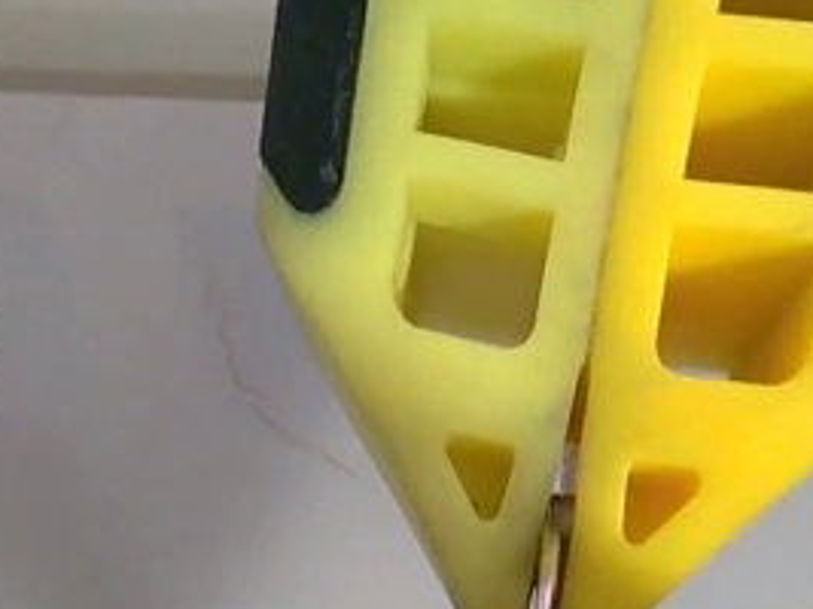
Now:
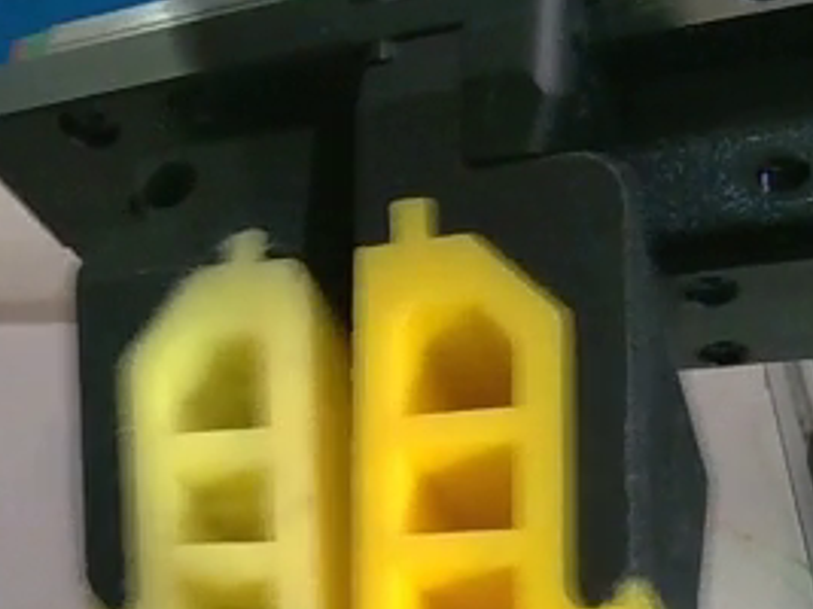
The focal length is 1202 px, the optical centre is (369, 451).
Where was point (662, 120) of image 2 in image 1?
moved
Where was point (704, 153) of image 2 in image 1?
moved
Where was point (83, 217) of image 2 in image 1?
moved
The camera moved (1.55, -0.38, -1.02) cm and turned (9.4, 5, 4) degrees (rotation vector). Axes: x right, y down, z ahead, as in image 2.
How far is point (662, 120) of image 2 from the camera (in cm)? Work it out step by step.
Match in image 1: it moved, so can't triangulate
Depth ≈ 12.9 cm
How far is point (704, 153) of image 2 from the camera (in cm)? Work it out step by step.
Match in image 1: it moved, so can't triangulate
Depth ≈ 12.8 cm
